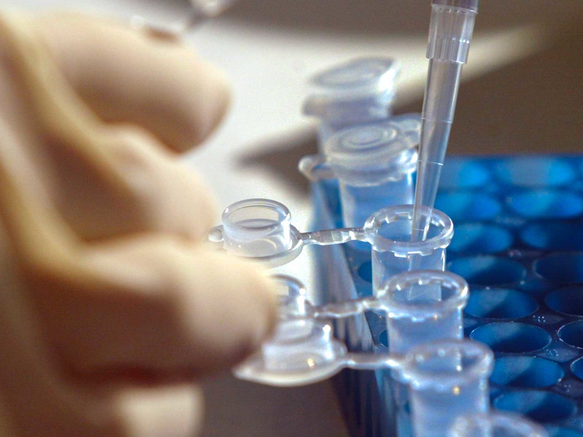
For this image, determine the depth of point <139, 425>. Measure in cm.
Depth: 15.7 cm.
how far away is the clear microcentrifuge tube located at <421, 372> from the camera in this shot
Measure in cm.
Looks like 17.1 cm.
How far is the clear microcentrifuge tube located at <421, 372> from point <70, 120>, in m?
Roughly 0.045 m.
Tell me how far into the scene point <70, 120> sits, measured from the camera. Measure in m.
Its depth is about 0.154 m.
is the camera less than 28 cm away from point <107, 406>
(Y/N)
Y
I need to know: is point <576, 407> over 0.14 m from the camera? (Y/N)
Y
